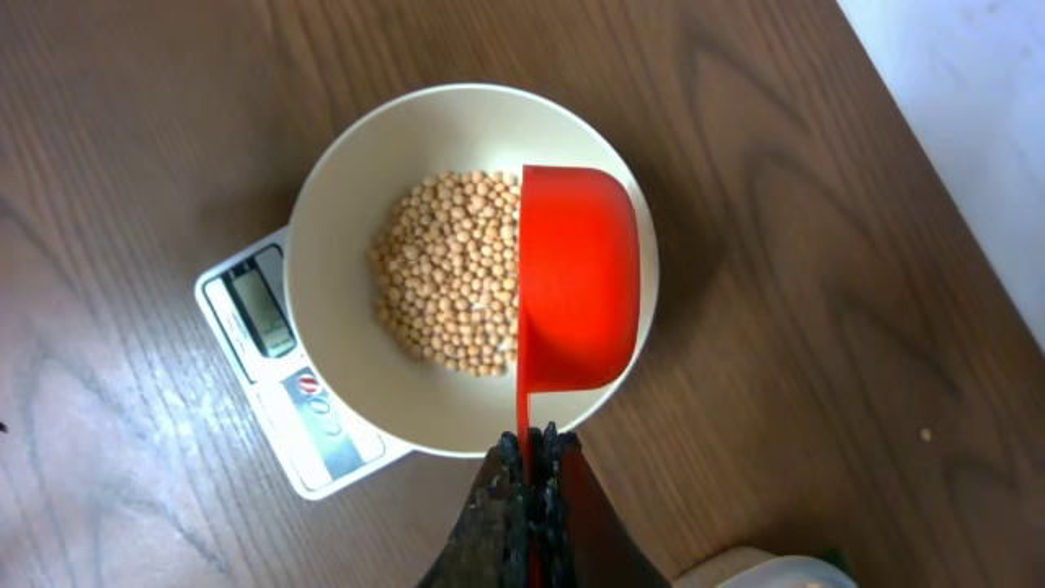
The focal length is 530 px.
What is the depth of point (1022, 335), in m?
0.35
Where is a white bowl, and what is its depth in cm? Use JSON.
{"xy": [459, 128], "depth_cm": 26.5}
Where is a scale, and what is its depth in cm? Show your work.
Pixel: (332, 449)
Endpoints: (232, 257), (358, 479)
Size in the image = √((358 - 232)² + (479 - 257)²) = 255 px
Physical size ≈ 15.1 cm
Distance from the camera = focal length · physical size / size in the image = 530 · 15.1 / 255 = 31.4 cm
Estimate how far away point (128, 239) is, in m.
0.33
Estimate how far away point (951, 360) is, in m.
0.35
